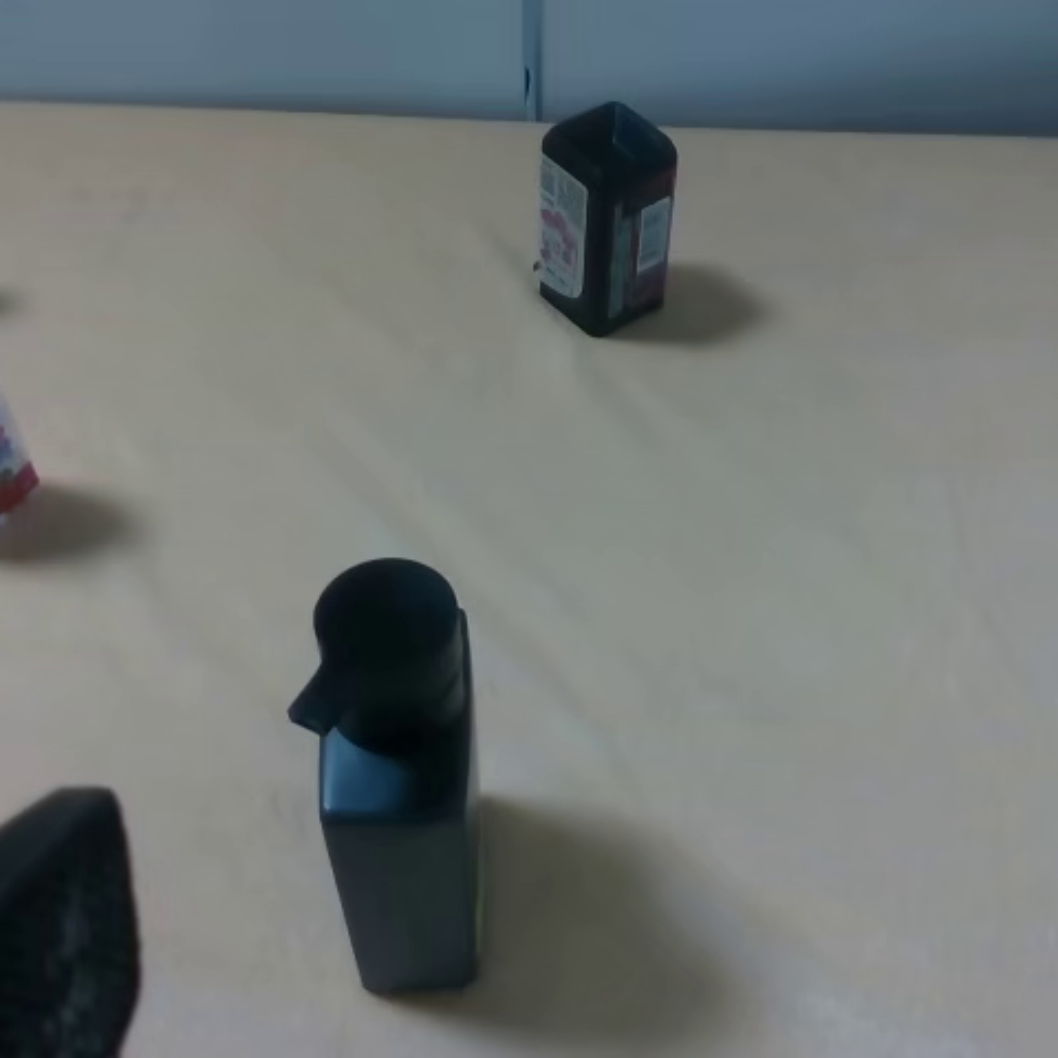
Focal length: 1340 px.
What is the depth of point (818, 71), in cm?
67.5
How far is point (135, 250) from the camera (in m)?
0.59
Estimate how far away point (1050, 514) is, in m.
0.51
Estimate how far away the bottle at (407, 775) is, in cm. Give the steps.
True size ≈ 3.7 cm
Edge pixels: (321, 780), (475, 772)
Apparent size = √((475 − 321)² + (780 − 772)²) = 154 px
Depth = focal length × true size / apparent size = 1340 × 3.7 / 154 = 32.2 cm
